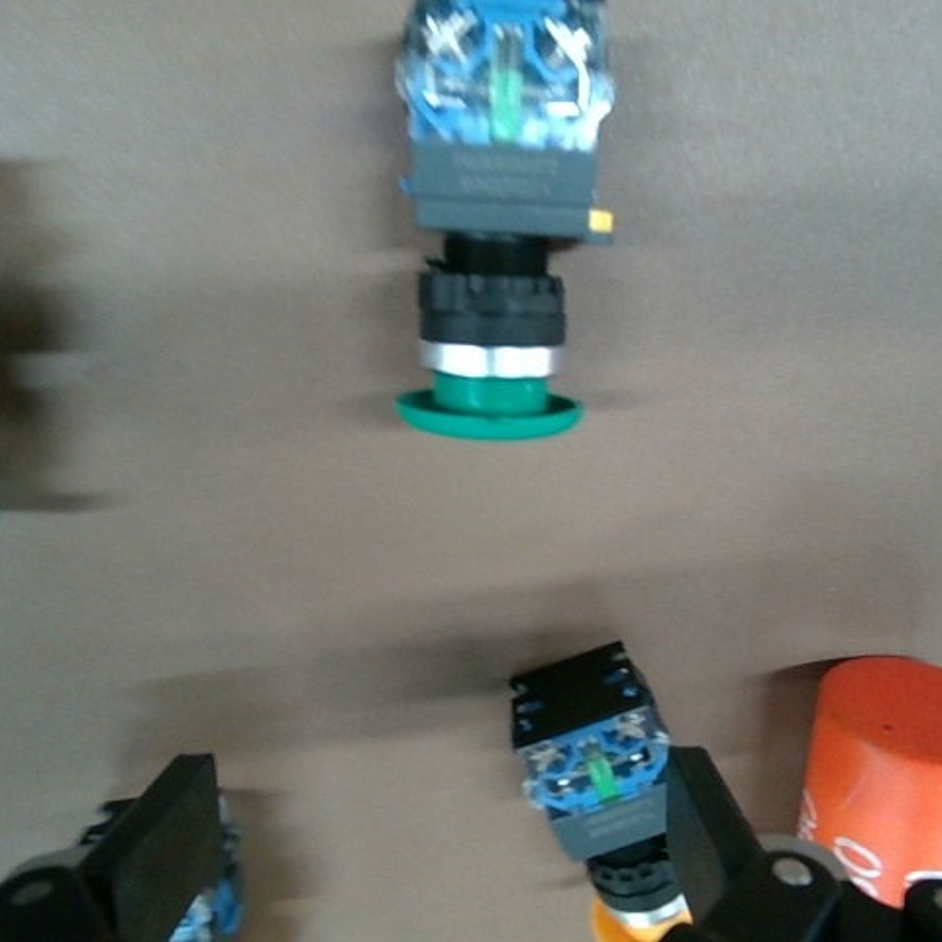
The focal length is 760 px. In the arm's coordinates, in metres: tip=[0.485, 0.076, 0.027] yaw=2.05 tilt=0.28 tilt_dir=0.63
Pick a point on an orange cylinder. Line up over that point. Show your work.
Orange cylinder: at (899, 785)
Going straight down, the gripper lands at: (448, 666)
Gap right in the image ≈ 0.104 m
Gap up in the image ≈ -0.013 m
Image right, in the arm's axes = (cos(yaw), sin(yaw)) = (cos(2.05), sin(2.05)) = (-0.461, 0.887)
Image up, in the arm's axes = (-sin(yaw), cos(yaw)) = (-0.887, -0.461)
Move = gap right × image right + gap up × image up = 0.104 × (-0.461, 0.887) + (-0.013) × (-0.887, -0.461) = (-0.036, 0.098) m
Target = tip + move = (0.485, 0.076) + (-0.036, 0.098) = (0.449, 0.174) m
Distance to move = √((-0.036)² + 0.098²) = 0.104 m
Lined up before moving (within 0.02 m)? 0.104 ≥ 0.02, so no
